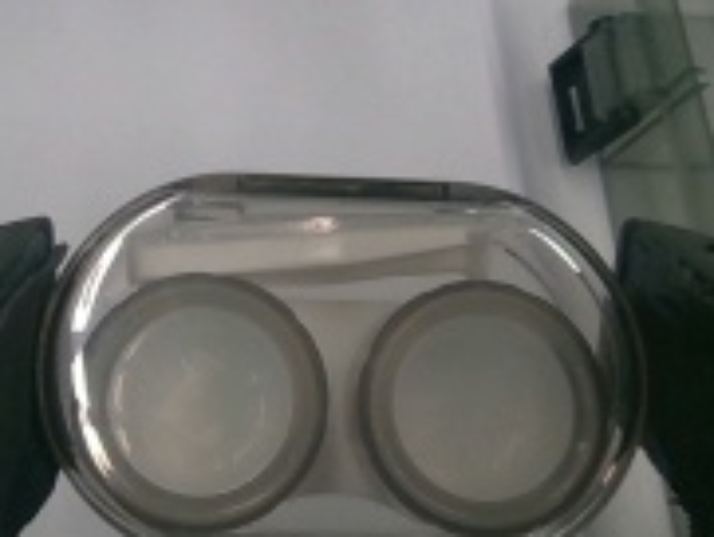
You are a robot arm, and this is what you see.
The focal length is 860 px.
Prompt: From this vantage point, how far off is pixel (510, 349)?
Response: 3.4 inches

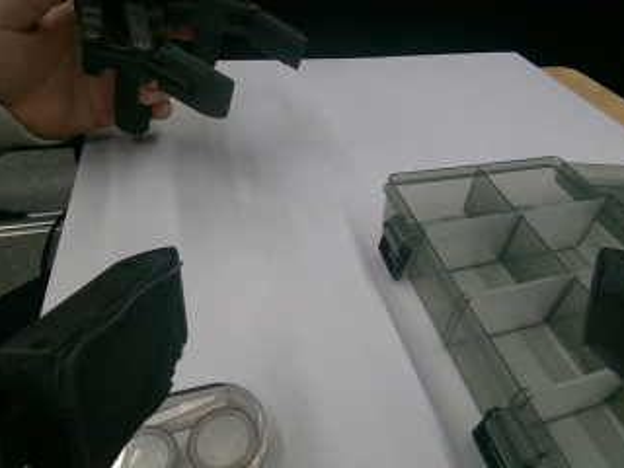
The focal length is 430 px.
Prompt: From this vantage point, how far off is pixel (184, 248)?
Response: 10.4 inches

